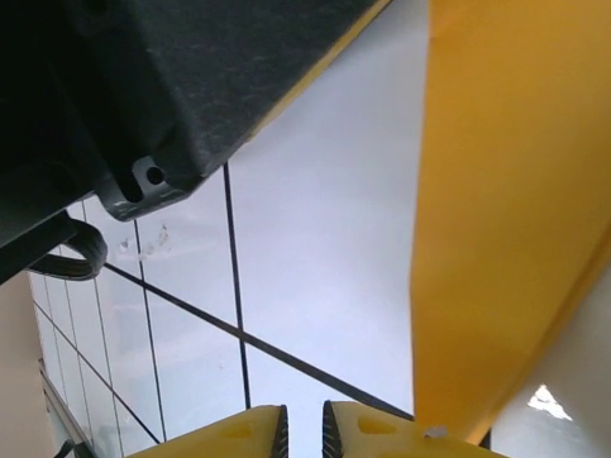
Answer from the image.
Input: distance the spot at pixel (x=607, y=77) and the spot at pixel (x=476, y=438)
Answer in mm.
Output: 73 mm
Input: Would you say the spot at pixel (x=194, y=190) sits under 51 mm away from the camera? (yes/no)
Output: No
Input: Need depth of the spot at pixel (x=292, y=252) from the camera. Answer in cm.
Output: 15.0 cm
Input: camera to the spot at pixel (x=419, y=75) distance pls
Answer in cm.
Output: 10.4 cm
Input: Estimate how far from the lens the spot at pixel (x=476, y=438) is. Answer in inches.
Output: 4.1 in
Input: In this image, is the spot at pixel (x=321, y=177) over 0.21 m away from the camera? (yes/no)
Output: No
